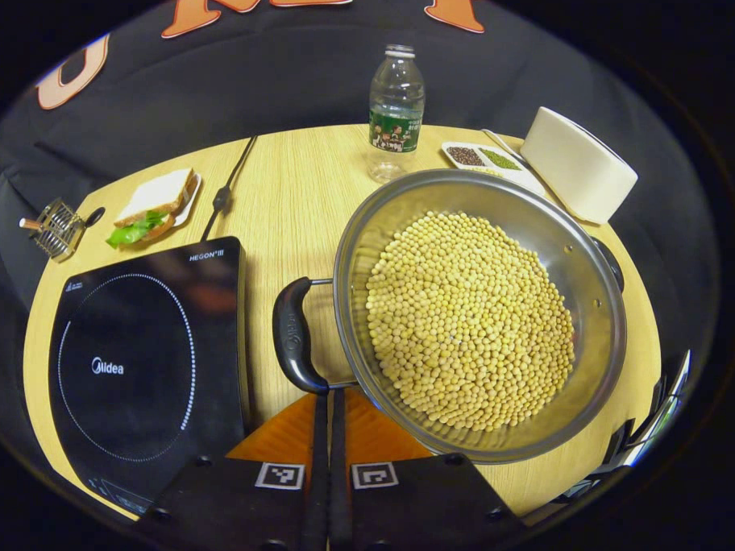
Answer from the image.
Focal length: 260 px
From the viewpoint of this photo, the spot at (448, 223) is 24.1cm away.
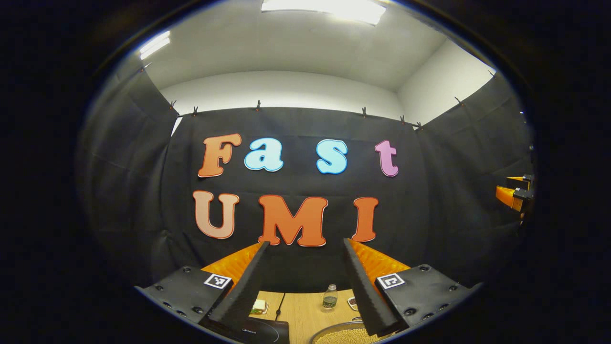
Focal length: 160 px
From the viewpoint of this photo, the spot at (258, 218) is 65.2cm away.
